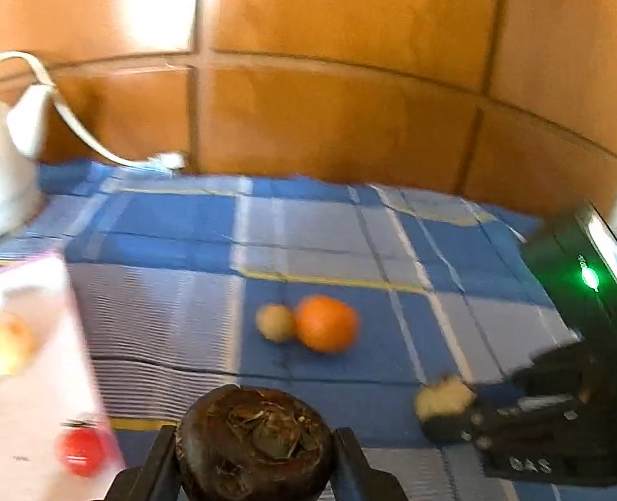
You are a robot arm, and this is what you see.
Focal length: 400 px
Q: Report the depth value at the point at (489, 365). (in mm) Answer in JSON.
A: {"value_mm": 284}
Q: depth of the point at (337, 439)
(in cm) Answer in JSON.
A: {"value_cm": 10.1}
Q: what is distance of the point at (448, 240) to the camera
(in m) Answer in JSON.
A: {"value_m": 0.450}
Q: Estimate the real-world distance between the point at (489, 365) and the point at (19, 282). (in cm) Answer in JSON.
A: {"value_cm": 38.3}
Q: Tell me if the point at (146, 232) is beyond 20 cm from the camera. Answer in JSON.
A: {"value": true}
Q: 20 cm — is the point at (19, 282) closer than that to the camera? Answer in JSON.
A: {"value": false}
